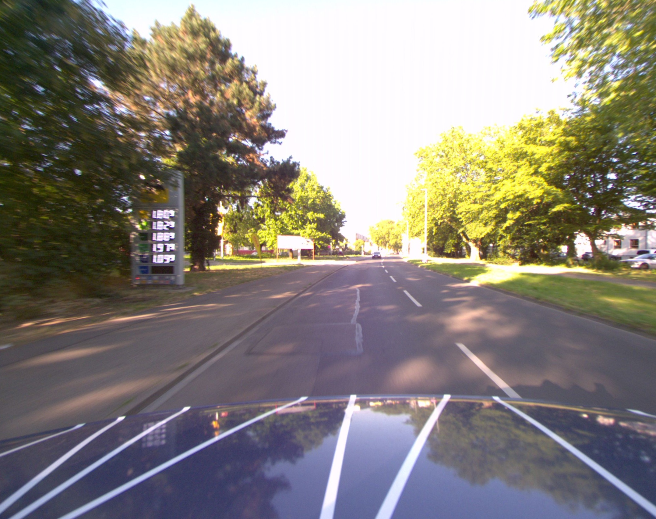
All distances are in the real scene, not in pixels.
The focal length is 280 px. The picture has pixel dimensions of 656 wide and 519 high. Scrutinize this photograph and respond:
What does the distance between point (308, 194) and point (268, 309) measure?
28687mm

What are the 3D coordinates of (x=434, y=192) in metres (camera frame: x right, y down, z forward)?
(14.81, -9.12, 36.60)

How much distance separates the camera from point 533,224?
24.3 m

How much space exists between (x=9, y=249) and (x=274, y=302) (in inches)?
229

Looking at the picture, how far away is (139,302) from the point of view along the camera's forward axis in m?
8.74

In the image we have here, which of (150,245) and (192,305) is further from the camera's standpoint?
(150,245)

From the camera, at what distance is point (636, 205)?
21.0 meters

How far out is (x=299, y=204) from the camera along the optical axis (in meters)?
34.8

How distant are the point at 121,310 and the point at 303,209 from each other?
3034 cm

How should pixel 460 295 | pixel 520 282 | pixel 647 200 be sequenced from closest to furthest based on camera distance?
1. pixel 460 295
2. pixel 520 282
3. pixel 647 200

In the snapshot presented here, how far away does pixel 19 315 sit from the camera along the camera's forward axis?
6468 millimetres

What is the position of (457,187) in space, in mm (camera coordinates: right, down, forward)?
(15976, -8849, 32353)

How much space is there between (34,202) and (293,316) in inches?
258

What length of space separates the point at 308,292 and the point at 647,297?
10841mm

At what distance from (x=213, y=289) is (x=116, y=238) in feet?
12.3

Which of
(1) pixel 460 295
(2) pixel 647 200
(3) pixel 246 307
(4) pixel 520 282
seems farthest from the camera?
(2) pixel 647 200

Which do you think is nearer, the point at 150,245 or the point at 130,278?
the point at 150,245

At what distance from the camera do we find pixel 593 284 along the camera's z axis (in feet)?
31.5

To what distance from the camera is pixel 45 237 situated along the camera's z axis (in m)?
7.54

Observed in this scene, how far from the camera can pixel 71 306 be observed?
789 cm

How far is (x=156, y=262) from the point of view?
402 inches

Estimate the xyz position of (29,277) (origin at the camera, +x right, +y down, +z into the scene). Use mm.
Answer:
(-6722, 395, 7029)

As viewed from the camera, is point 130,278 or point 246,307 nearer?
point 246,307
